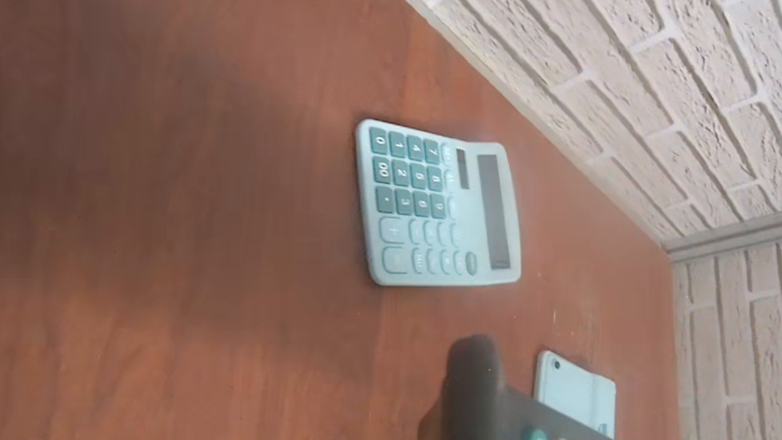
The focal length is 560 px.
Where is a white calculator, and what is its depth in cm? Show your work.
Pixel: (434, 185)
Opposite edges: (434, 136), (444, 285)
Apparent size = √((444 − 434)² + (285 − 136)²) = 149 px
Physical size ≈ 11.7 cm
Distance = focal length × physical size / apparent size = 560 × 11.7 / 149 = 44.0 cm
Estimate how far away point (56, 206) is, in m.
0.27
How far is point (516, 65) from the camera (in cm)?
61.2
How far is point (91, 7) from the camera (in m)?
0.30
